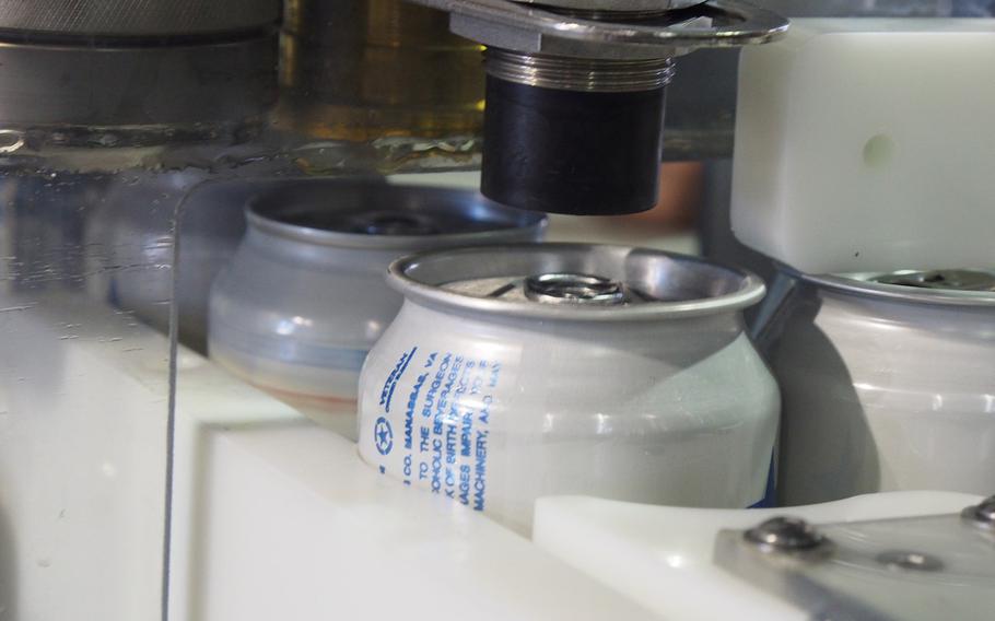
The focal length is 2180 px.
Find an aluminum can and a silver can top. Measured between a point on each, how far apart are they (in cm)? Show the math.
Aluminum can: pixel (569, 378), depth ≈ 32.3 cm
Silver can top: pixel (575, 283), depth ≈ 35.1 cm
Offset across the image ≈ 1.5 cm
Depth offset = 35.1 − 32.3 = 2.8 cm
Distance = √(offset across the image² + depth offset²) = √(1.5² + 2.8²) = 3.2 cm
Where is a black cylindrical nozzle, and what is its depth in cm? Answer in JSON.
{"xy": [573, 148], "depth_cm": 34.2}
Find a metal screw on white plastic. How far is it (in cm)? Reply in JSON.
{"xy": [786, 537], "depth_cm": 29.6}
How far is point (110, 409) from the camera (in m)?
0.370
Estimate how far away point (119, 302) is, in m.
0.370
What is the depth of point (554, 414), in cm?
32.1
